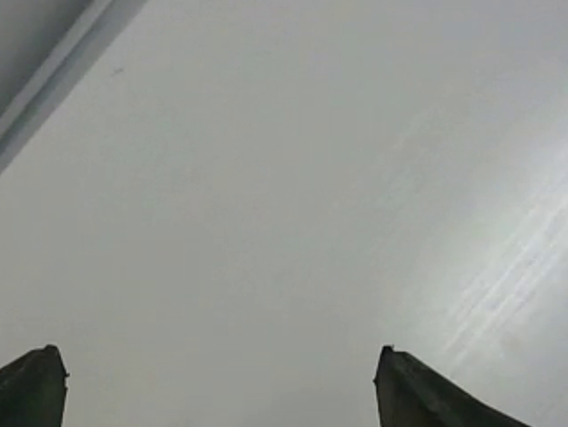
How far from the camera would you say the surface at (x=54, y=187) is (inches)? It's roughly 17 in from the lens.
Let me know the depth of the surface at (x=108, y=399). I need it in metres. Somewhere near 0.39 m.
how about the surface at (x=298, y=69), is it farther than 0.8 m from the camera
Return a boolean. False
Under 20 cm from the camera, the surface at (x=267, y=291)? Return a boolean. False
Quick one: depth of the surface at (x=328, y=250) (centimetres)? Around 39 cm.
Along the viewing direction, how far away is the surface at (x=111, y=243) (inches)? About 16 in.
